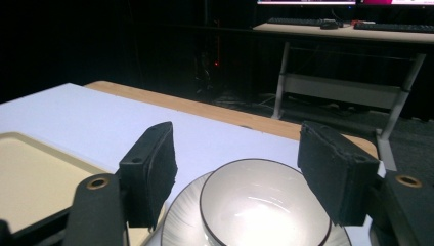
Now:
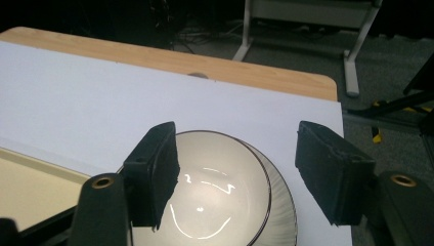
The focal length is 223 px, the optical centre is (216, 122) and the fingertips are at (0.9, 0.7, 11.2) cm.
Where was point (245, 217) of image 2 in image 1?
[300, 242]
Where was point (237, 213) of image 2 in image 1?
[293, 240]
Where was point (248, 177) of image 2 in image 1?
[303, 204]
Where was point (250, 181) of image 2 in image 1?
[305, 208]
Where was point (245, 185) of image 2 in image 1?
[300, 211]
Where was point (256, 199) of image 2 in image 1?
[313, 226]
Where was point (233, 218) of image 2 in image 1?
[290, 244]
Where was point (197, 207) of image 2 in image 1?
[252, 233]
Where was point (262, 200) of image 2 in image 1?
[320, 227]
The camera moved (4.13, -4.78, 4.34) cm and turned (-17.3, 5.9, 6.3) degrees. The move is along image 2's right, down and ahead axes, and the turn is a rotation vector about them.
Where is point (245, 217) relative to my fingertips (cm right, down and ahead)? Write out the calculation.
In image 1: (300, 242)
Lens distortion: small
Corrected for the turn = (300, 242) rotated by (17.3, -5.9, -6.3) degrees = (275, 156)
Parallax in y = 156 - 217 = -61 px
Pixels from centre = 156 - 122 = 34 px
Depth = (focal length × move down - pixels from centre × move ahead) / parallax = (223 × (-4.78) - 34 × 4.34) / (-61) = (-1065.94 - 147.56) / (-61) = -1213.5 / (-61) = 19.9 cm
Right of the camera = (x - centre x) × depth / focal length = (245 - 216) × 19.9 / 223 = 2.6 cm
Down from the camera = (y - centre y) × depth / focal length = (217 - 122) × 19.9 / 223 = 8.5 cm
Offset = (right, down, depth) - fingertips = (2.6, 8.5, 19.9) - (0.9, 0.7, 11.2) = (1.7, 7.8, 8.7) cm
Between the fingers? no
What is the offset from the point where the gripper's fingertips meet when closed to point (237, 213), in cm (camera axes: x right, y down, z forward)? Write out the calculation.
In image 1: (293, 240)
Lens distortion: small
Corrected for the turn = (293, 240) rotated by (17.3, -5.9, -6.3) degrees = (269, 155)
Parallax in y = 155 - 213 = -58 px
Pixels from centre = 155 - 122 = 33 px
Depth = (focal length × move down - pixels from centre × move ahead) / parallax = (223 × (-4.78) - 33 × 4.34) / (-58) = (-1065.94 - 143.22) / (-58) = -1209.16 / (-58) = 20.8 cm
Right of the camera = (x - centre x) × depth / focal length = (237 - 216) × 20.8 / 223 = 2.0 cm
Down from the camera = (y - centre y) × depth / focal length = (213 - 122) × 20.8 / 223 = 8.5 cm
Offset = (right, down, depth) - fingertips = (2.0, 8.5, 20.8) - (0.9, 0.7, 11.2) = (1.1, 7.8, 9.6) cm
Between the fingers? no
